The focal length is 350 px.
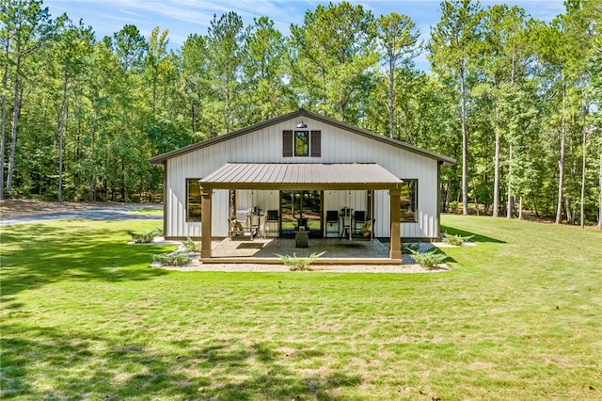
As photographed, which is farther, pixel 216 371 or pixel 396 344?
pixel 396 344

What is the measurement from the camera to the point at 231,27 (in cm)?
2845

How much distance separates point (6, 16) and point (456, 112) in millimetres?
33022

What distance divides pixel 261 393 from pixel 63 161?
115 ft

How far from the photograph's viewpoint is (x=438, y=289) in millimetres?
7129

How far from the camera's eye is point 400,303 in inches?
247

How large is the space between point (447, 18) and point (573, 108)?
1027cm

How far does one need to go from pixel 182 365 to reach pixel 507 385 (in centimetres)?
352

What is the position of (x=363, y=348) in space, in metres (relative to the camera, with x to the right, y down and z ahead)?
(0.80, 1.89, 4.48)

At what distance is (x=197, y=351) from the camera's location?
14.4ft

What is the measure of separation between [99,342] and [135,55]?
38.6m

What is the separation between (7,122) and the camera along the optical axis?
2889 cm

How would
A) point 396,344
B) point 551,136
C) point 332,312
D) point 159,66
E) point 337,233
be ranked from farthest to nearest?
point 159,66 > point 551,136 > point 337,233 > point 332,312 > point 396,344

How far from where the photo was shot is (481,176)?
108ft

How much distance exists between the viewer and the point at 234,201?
13562 mm

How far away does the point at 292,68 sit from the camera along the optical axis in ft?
93.4

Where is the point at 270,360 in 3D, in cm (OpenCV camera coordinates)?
(-36, 189, 416)

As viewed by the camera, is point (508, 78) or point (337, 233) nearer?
point (337, 233)

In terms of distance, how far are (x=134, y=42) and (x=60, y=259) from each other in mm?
33561

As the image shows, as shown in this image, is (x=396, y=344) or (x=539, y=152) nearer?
(x=396, y=344)

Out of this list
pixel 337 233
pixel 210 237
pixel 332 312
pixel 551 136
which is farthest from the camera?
pixel 551 136

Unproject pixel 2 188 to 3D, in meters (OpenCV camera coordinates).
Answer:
(-20.08, -0.79, 23.67)

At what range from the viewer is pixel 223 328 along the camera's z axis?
16.8 feet
